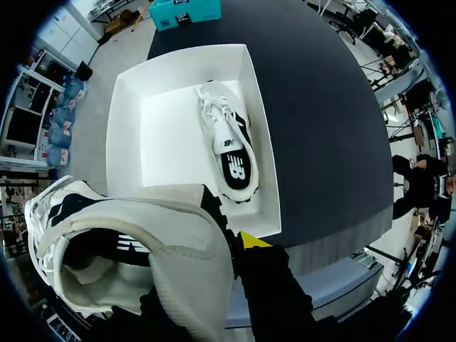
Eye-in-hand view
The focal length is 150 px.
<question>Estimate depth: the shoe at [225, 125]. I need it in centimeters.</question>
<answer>Around 28.4 centimeters.</answer>
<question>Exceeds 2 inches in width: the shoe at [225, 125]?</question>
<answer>yes</answer>
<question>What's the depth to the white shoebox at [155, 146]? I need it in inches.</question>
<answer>Somewhere near 14.3 inches.</answer>
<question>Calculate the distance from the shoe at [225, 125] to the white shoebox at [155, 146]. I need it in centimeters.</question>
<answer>It's about 20.4 centimeters.</answer>
